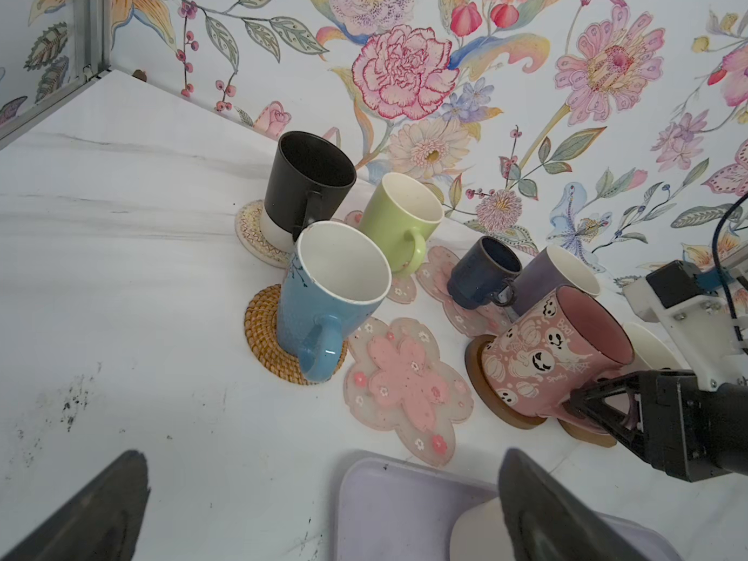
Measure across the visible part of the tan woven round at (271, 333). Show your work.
True span ≈ 8.6 cm
Edge pixels: (257, 294), (288, 380)
Span in pixels = √((288 − 257)² + (380 − 294)²) = 91 px
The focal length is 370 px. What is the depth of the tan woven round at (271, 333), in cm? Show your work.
Depth = focal length × true span / span in pixels = 370 × 8.6 / 91 = 35.0 cm
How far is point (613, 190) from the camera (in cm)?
67.2
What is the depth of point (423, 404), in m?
0.370
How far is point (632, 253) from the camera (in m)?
0.752
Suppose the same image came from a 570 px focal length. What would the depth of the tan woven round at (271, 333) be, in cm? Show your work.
Depth = focal length × true span / span in pixels = 570 × 8.6 / 91 = 53.9 cm
